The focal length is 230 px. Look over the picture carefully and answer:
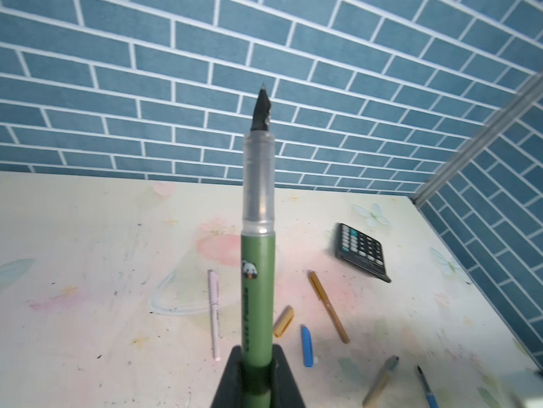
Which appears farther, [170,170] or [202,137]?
[170,170]

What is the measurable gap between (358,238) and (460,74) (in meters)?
0.401

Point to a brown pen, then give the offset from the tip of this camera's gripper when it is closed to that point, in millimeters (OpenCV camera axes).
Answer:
(328, 307), offset (119, 134, 359)

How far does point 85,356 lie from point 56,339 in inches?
1.87

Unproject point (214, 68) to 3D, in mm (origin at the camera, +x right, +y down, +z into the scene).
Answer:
(-103, -222, 417)

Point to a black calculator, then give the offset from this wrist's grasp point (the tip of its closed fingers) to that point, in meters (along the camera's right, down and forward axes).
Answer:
(360,251), offset (0.219, 0.050, 0.466)

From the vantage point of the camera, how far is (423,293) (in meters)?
0.566

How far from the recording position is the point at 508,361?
0.518 meters

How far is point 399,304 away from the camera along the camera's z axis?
52.0cm

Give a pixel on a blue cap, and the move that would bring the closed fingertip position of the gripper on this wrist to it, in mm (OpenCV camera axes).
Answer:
(306, 345), offset (67, 170, 292)

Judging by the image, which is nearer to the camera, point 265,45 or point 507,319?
point 265,45

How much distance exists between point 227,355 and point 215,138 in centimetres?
40.0

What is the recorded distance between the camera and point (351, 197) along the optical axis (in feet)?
2.410

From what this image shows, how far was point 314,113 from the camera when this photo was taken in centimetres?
53.2

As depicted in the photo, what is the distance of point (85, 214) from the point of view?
41.6 cm

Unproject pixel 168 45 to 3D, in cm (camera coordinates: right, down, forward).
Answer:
(-16.8, -23.7, 37.7)

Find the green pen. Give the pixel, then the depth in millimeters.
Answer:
(257, 265), 73 millimeters

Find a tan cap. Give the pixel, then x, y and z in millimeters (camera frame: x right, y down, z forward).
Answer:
[284, 321], at (21, 196, 396)

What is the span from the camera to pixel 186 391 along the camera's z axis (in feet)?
0.968

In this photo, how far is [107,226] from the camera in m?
0.415

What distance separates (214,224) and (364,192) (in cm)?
52.4

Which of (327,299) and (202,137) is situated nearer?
(327,299)

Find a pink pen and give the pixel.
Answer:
(214, 313)
